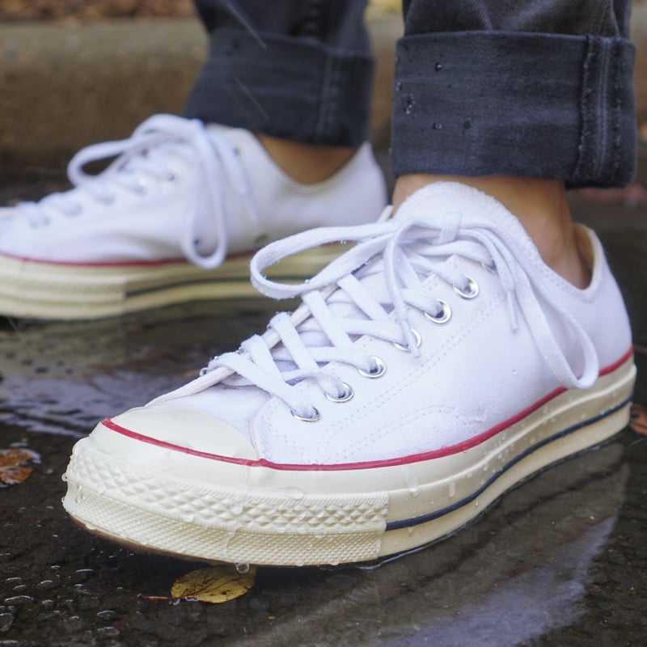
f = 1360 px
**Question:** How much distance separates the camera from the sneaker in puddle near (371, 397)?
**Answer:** approx. 61.7 cm

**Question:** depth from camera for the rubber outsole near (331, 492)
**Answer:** approx. 59.4 cm

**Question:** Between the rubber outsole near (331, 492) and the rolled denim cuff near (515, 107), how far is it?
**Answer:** approx. 21.0 cm

